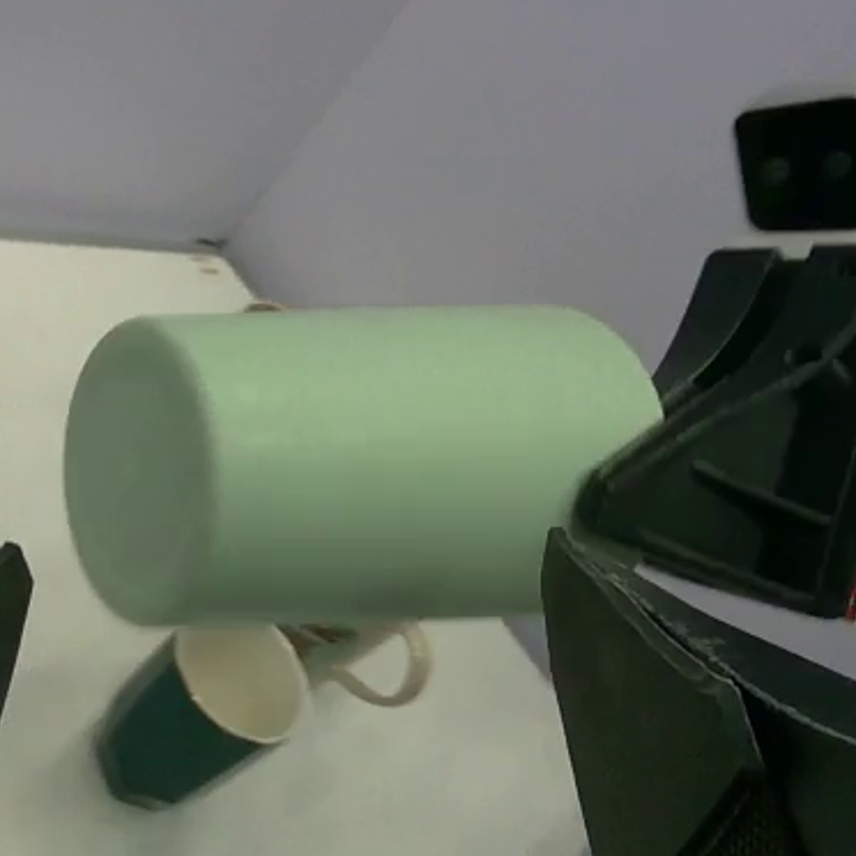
Prompt: To bring the green tumbler located at (321, 463) over to the mug located at (219, 693), does the robot need to move it down or up in the image?
A. down
B. up
Response: A

Prompt: Is the mug located at (219, 693) narrow enough for fingers limited to a 6 cm opening?
A. No
B. Yes
Response: A

Prompt: The green tumbler located at (321, 463) stays put; to reach it, must the mug located at (219, 693) move farther from the camera or closer to it?
A. farther
B. closer
Response: B

Prompt: Would the mug located at (219, 693) need to be nudged right or left to be horizontally centred in the image?
A. right
B. left
Response: A

